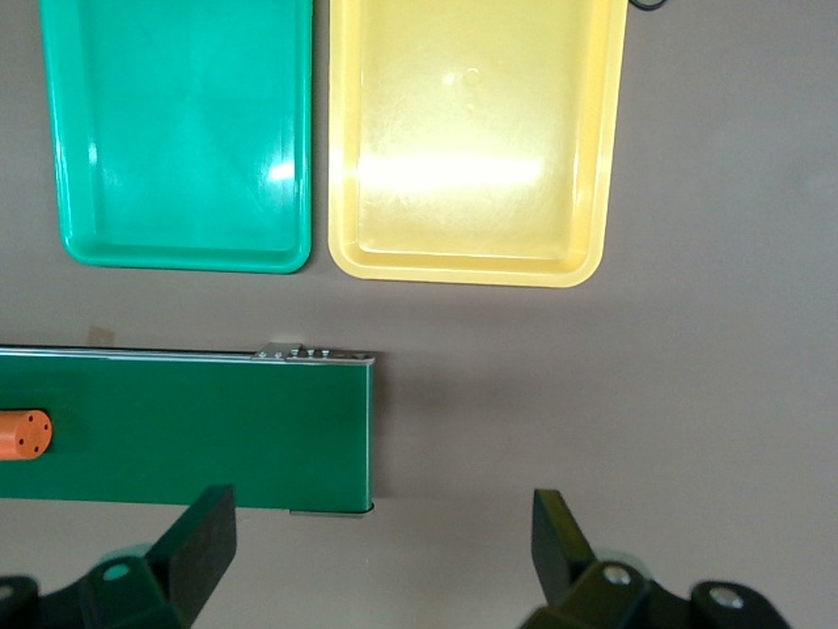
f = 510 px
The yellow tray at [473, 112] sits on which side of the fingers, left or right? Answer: Right
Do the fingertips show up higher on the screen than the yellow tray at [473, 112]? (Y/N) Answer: N
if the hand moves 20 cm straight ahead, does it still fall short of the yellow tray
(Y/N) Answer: Y
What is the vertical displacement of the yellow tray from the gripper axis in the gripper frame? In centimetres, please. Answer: Up: 21.9 cm
